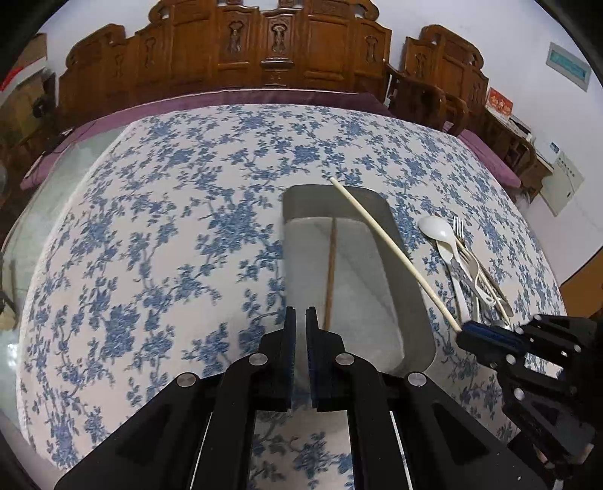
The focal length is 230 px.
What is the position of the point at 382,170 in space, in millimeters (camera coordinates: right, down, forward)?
(149, -156, 385)

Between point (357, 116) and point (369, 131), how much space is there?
90mm

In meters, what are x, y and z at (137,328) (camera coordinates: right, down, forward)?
(-0.172, 0.075, 0.192)

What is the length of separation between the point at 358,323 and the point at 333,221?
134mm

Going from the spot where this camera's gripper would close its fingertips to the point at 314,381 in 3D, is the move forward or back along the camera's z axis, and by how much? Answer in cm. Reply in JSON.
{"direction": "back", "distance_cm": 6.0}

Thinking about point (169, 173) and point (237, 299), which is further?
point (169, 173)

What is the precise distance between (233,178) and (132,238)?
17.4cm

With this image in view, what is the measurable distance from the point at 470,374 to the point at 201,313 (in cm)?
31.4

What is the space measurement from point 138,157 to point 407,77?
1.085 metres

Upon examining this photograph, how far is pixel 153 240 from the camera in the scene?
0.831 feet

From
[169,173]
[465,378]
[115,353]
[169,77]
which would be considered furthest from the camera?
[169,77]

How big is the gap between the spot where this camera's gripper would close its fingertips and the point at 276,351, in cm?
4.5

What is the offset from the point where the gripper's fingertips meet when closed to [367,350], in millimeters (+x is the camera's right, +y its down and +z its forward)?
(66, 58, 80)

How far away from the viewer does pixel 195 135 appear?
402 mm

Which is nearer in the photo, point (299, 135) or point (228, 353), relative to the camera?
point (228, 353)

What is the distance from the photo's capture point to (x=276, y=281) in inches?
9.56

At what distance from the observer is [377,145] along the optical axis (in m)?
0.442

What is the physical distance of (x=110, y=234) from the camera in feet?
0.817

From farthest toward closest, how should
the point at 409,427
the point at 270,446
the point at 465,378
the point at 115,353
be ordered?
the point at 465,378 → the point at 115,353 → the point at 270,446 → the point at 409,427

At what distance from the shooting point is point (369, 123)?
0.513 m

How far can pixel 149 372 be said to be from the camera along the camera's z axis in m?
0.170

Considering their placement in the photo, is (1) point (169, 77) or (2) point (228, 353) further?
(1) point (169, 77)

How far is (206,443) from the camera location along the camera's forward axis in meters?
0.041

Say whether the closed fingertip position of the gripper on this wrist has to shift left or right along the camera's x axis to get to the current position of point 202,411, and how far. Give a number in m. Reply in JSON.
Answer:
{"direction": "left", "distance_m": 0.034}

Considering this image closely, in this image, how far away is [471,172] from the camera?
1.544 feet

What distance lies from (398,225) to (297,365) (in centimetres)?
23.3

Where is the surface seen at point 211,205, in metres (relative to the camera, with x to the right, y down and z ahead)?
(-0.121, -0.070, 0.294)
